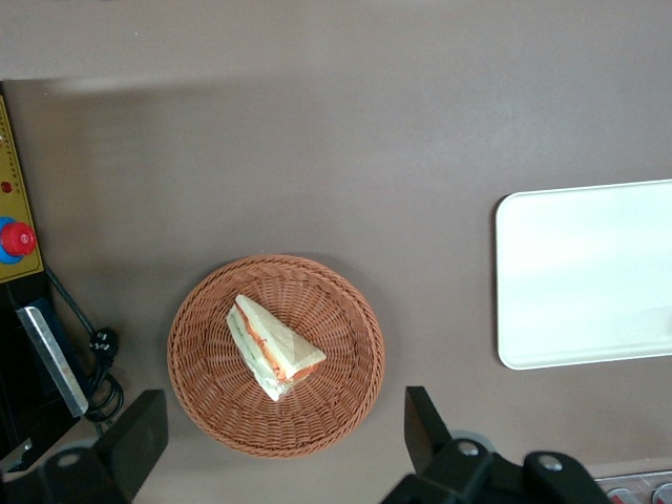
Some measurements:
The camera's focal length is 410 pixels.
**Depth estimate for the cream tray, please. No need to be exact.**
Looks like 23 inches.

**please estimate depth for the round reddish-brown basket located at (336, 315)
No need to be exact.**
Somewhere near 23 inches.

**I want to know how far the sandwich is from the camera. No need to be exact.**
I'd say 20 inches.

